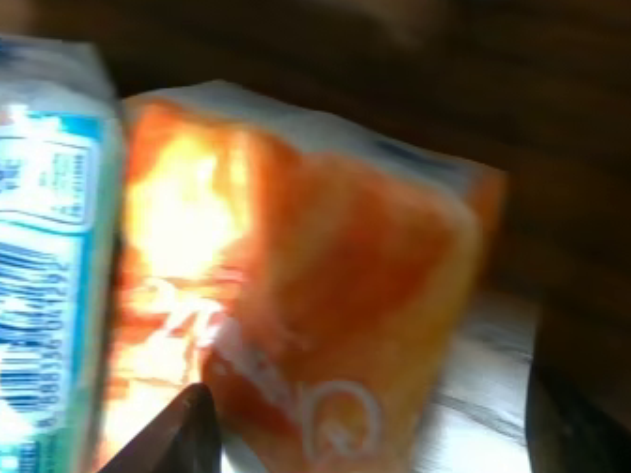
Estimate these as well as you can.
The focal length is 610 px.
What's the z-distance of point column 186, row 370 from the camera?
3.6 inches.
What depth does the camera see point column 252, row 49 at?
4.1 inches.
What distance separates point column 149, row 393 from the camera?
3.8 inches.
